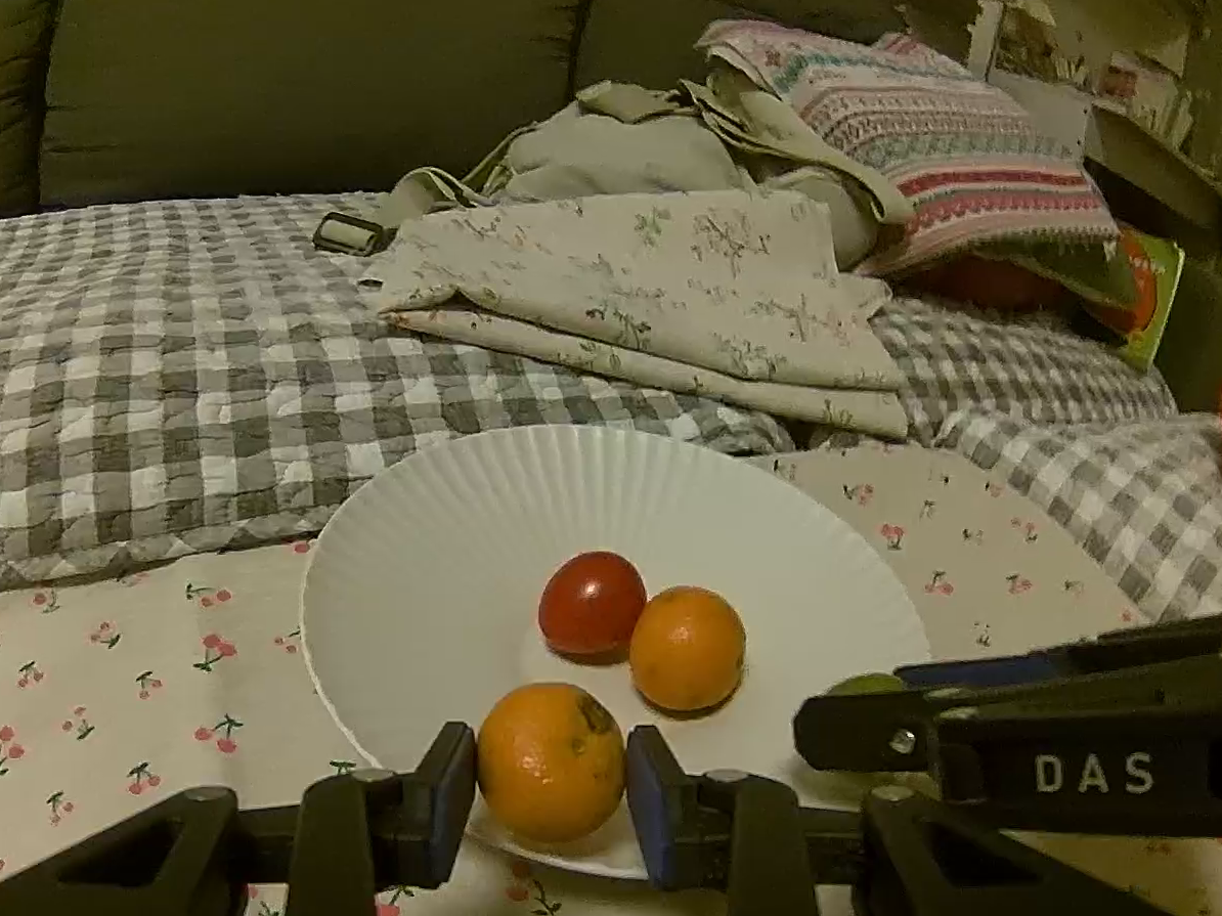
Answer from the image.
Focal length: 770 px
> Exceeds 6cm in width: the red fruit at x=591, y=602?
No
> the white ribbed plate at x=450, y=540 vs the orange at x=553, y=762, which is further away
The white ribbed plate
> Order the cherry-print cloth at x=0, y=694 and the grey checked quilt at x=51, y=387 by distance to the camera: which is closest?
The cherry-print cloth
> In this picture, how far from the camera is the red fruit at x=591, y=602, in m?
About 0.254m
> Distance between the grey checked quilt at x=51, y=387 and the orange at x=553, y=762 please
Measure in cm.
About 28.3cm
